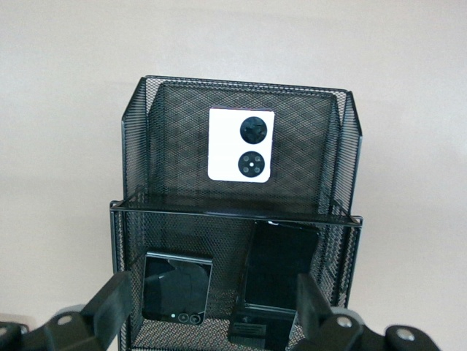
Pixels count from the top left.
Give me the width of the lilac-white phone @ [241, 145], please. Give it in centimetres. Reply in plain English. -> The lilac-white phone @ [241, 145] has a width of 7.4 centimetres.
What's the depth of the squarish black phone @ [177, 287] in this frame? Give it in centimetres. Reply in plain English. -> Measured from the camera, the squarish black phone @ [177, 287] is 30.7 centimetres away.
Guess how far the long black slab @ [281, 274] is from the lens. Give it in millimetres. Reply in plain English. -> Measured from the camera, the long black slab @ [281, 274] is 327 millimetres away.
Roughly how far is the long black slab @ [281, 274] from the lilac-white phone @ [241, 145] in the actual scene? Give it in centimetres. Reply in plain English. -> As the crow flies, the long black slab @ [281, 274] to the lilac-white phone @ [241, 145] is 15.7 centimetres.
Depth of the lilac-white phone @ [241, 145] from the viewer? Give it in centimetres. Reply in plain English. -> Looking through the camera, the lilac-white phone @ [241, 145] is about 33.1 centimetres away.
